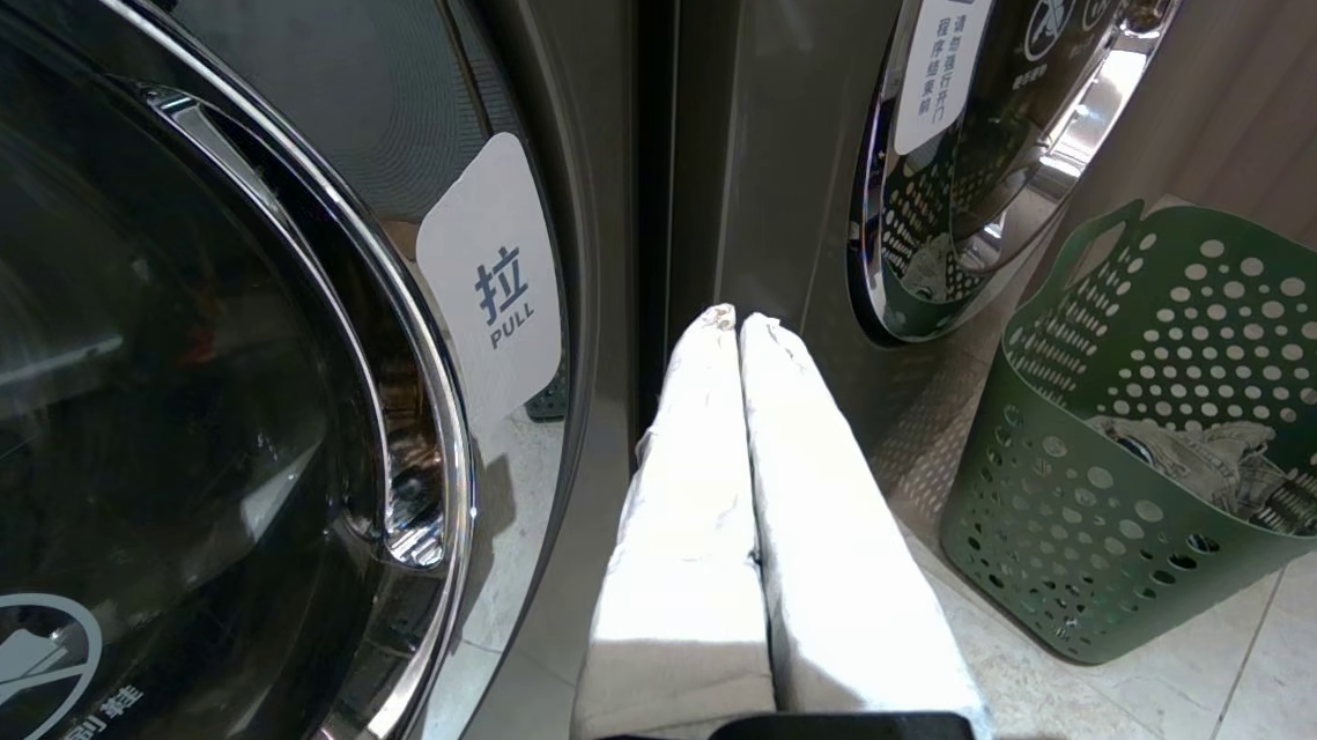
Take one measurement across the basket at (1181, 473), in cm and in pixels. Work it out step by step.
Actual size ≈ 44.3 cm
Edge pixels: (1118, 657), (1265, 229)
Size in pixels = √((1265 − 1118)² + (657 − 229)²) = 453 px
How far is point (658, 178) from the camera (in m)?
0.345
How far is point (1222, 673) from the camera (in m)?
0.756
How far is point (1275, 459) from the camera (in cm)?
78.7
